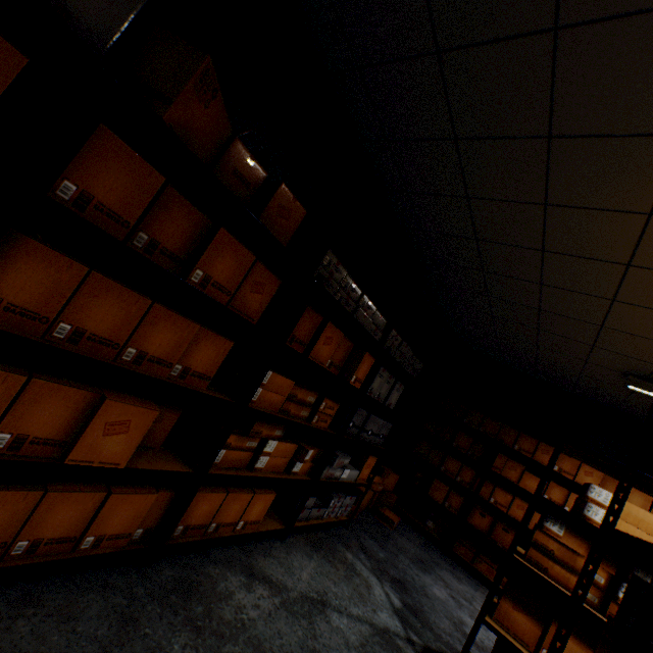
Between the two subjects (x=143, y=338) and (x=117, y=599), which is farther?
(x=117, y=599)

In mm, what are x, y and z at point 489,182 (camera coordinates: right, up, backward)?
(1066, 946, -2139)

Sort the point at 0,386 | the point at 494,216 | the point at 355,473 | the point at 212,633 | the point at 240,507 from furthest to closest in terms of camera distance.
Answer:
the point at 355,473 → the point at 494,216 → the point at 240,507 → the point at 212,633 → the point at 0,386

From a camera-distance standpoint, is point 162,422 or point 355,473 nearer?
point 162,422

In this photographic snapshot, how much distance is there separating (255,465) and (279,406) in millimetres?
427

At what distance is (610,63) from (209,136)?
64.3 inches

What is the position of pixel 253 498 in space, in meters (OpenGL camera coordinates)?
(-0.50, -1.18, -2.24)

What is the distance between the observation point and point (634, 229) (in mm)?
1890

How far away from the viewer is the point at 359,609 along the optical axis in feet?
7.78

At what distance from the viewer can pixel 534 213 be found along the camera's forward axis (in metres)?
2.18

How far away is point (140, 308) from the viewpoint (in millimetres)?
1311

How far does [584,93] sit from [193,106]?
1642 mm

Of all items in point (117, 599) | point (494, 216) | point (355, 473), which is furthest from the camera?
point (355, 473)

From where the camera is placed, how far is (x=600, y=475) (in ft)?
13.9

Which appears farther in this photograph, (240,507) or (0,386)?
(240,507)

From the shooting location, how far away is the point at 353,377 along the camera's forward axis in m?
2.57

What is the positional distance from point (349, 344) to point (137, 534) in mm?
1717

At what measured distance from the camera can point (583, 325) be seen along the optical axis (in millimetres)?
3084

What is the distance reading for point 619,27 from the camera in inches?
46.8

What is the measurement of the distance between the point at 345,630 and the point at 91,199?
272cm

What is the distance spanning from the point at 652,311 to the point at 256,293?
2.87 m

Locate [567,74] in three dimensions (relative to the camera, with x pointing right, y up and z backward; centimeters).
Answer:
(103, 108, -140)

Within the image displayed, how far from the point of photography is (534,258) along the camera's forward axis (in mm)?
2588
